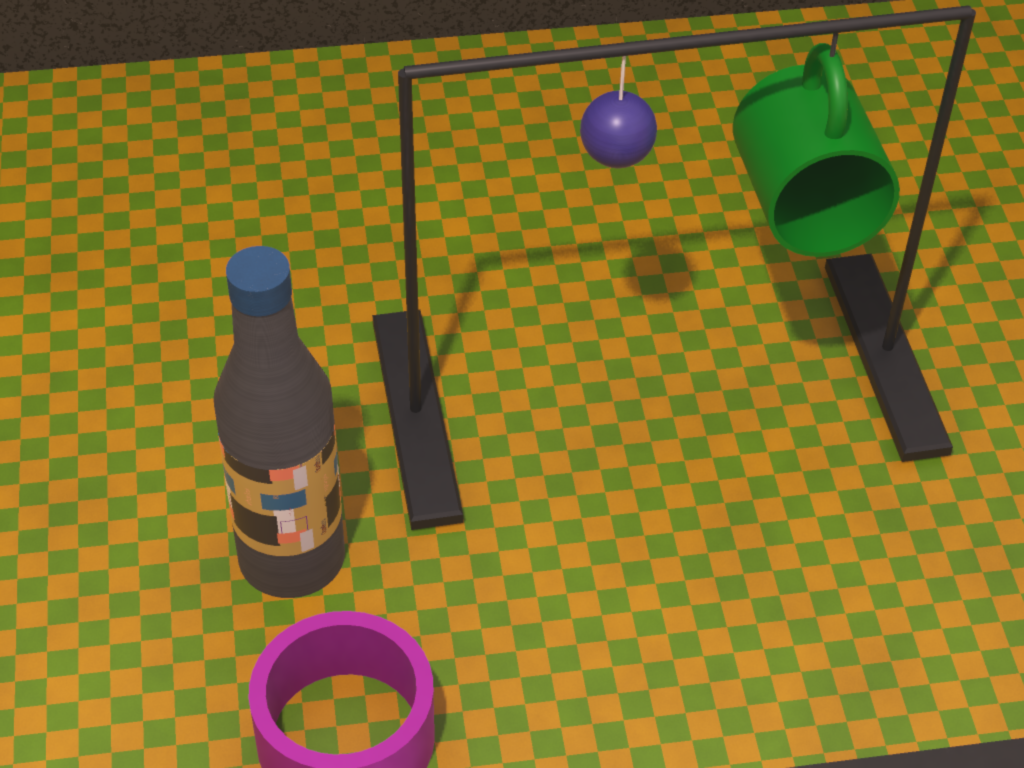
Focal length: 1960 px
farther from camera (the ball seen at (618, 129) vs point (512, 226)): point (512, 226)
farther from camera (point (29, 108) vs the mug seen at (803, 135)): point (29, 108)
viewer distance to the bottle seen at (277, 437) (cm): 98
depth reading for point (248, 581) (cm): 109
distance camera to point (233, 686) (cm): 105
